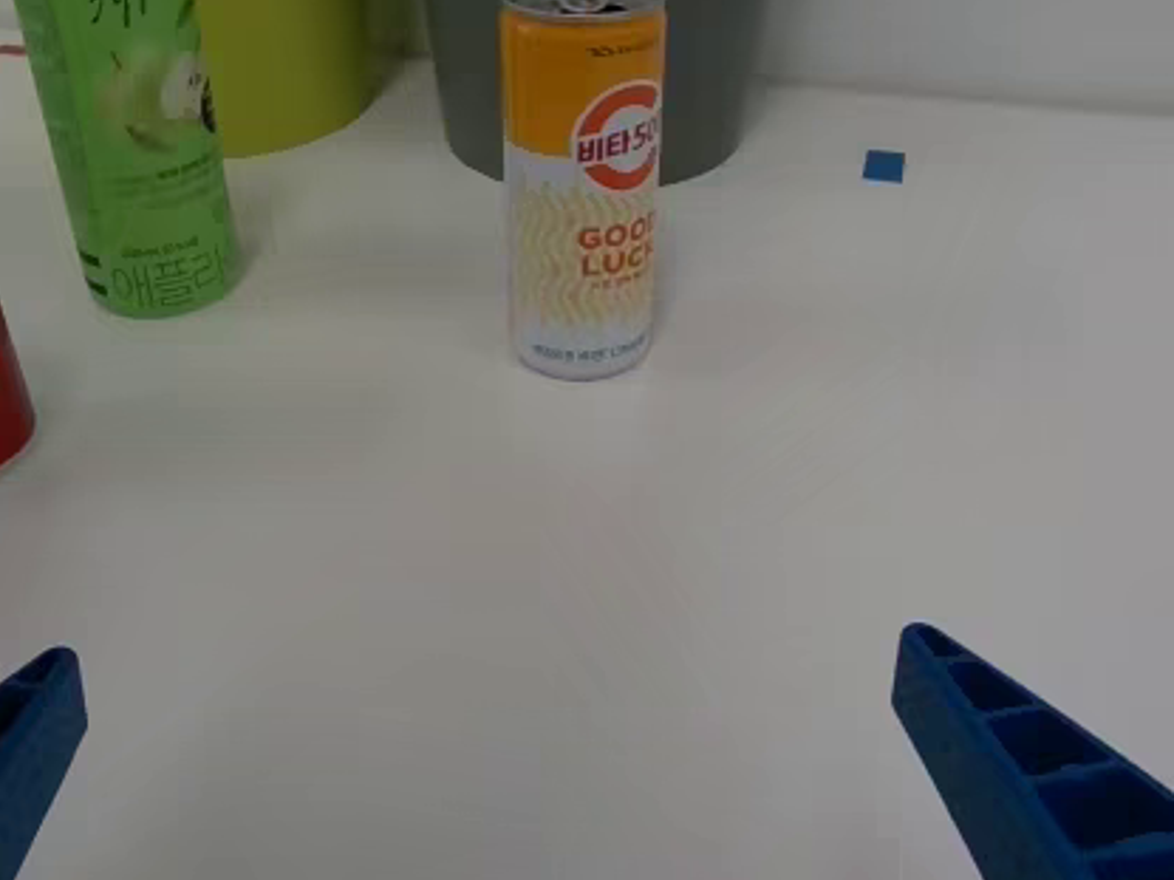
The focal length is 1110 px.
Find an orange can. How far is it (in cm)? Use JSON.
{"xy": [581, 72], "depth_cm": 33.8}
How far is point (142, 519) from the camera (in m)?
0.348
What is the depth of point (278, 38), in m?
0.563
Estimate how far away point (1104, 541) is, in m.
0.326
